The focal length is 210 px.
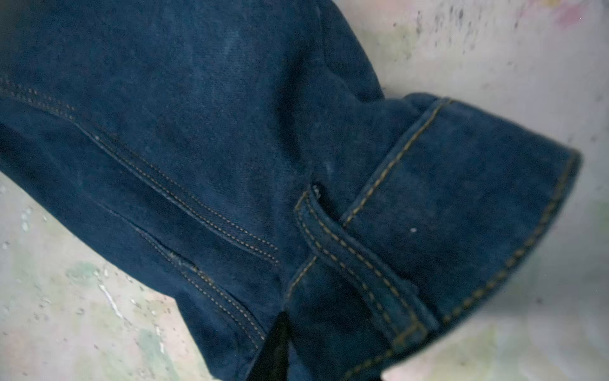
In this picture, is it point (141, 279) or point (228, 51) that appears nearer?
point (228, 51)

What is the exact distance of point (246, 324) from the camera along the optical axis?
0.135 m

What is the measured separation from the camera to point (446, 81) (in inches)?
4.98

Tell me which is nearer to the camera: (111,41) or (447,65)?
(447,65)

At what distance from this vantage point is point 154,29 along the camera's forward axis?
0.448 ft

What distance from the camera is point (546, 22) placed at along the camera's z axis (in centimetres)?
11.7

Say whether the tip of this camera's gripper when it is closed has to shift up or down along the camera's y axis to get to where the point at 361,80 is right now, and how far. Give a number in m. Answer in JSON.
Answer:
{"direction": "up", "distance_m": 0.114}

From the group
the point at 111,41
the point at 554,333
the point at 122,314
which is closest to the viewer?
the point at 554,333

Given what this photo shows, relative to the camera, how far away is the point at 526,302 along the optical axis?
11.9 cm

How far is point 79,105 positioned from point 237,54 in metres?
0.128

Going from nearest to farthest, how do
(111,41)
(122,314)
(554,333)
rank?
(554,333) < (111,41) < (122,314)

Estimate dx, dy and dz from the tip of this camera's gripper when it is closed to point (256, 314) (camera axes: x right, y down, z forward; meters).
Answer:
(-0.031, 0.019, 0.038)

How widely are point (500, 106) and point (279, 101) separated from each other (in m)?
0.125

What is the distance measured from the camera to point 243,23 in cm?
12.0

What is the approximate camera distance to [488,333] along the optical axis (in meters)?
0.123

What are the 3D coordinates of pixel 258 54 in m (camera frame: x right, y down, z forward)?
(-0.026, -0.073, 0.119)

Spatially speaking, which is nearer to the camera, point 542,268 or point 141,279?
point 542,268

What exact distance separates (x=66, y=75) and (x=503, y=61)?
0.287 meters

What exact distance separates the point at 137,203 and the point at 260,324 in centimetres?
11.0

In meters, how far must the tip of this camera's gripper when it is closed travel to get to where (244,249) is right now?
0.055

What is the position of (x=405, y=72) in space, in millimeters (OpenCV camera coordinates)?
(61, -70, 130)

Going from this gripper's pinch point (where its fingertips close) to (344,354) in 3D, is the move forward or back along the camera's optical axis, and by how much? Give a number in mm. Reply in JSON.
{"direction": "back", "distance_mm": 23}

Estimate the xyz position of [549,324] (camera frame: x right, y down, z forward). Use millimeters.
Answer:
(135, 66, 117)

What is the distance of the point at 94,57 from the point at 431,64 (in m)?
0.226

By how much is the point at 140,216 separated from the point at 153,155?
0.128 ft

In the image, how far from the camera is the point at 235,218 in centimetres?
12.9

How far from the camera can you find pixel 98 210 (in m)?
0.155
